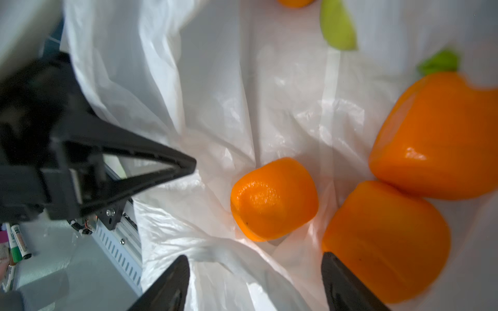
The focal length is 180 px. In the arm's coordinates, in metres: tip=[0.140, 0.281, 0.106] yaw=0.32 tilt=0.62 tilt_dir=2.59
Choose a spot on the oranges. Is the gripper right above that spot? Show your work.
Oranges: pixel (274, 199)
Where the gripper would land: (275, 229)
Offset right in the picture ~ -0.001 m
Offset up in the picture ~ 0.023 m
Picture right, in the arm's axes = (cos(yaw), sin(yaw)) = (cos(0.32), sin(0.32)) = (0.949, 0.315)
Picture up, in the arm's axes = (-sin(yaw), cos(yaw)) = (-0.315, 0.949)
Move = offset right * picture right + offset up * picture up = -0.001 * (0.949, 0.315) + 0.023 * (-0.315, 0.949) = (-0.008, 0.022) m
Goal = tip + move = (0.140, 0.281) + (-0.008, 0.022) = (0.132, 0.303) m
Distance to move = sqrt((-0.008)**2 + 0.022**2) = 0.023 m
Lined up (within 0.02 m)? 0.023 >= 0.02, so no
